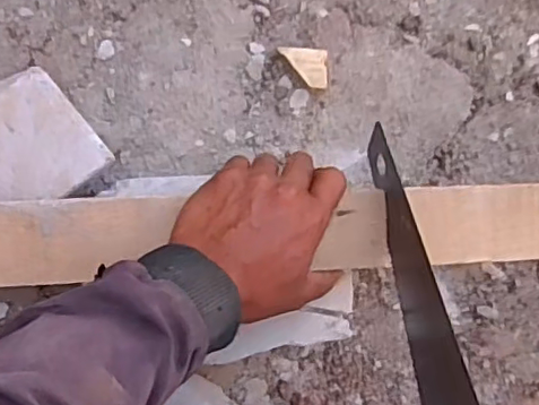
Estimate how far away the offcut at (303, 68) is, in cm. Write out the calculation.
Opposite edges: (278, 52), (327, 53)
True size ≈ 4.3 cm
Apparent size = √((327 − 278)² + (53 − 52)²) = 49 px
Focal length ≈ 660 px
Depth = focal length × true size ÷ apparent size = 660 × 4.3 ÷ 49 = 57.9 cm
